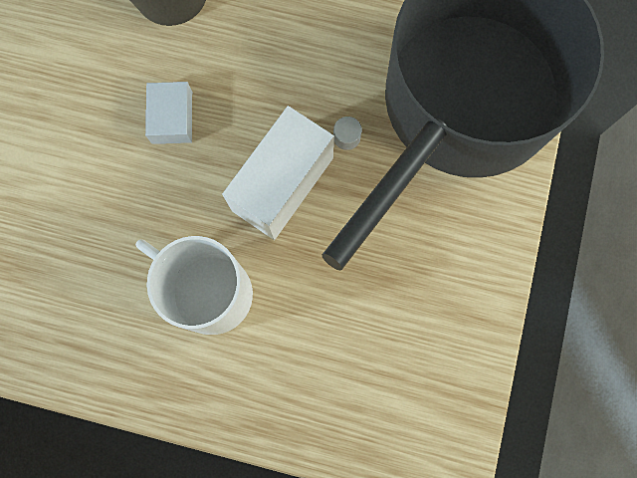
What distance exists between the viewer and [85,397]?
0.67 metres

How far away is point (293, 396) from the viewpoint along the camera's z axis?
67.1 cm

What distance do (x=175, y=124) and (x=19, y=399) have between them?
328 mm

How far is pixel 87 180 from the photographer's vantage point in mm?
718

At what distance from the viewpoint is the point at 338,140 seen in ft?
2.31

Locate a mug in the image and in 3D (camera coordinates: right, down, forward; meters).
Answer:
(197, 285), at (-0.128, 0.049, 0.690)

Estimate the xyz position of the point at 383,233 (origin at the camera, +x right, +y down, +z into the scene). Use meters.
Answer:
(0.070, -0.006, 0.704)

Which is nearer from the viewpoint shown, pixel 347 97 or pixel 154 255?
pixel 154 255

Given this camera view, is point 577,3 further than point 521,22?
No

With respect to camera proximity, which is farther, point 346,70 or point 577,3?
point 346,70

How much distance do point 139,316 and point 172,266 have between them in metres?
0.08

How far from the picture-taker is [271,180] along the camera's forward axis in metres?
0.64

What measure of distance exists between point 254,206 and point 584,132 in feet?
3.53

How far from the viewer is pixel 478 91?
2.397 feet

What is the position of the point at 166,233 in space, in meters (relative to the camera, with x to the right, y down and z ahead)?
(-0.164, -0.006, 0.706)

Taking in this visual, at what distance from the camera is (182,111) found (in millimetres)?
703

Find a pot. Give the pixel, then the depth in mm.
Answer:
(478, 92), 730 mm

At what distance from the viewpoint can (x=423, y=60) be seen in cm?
73.8

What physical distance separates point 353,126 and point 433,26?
160mm
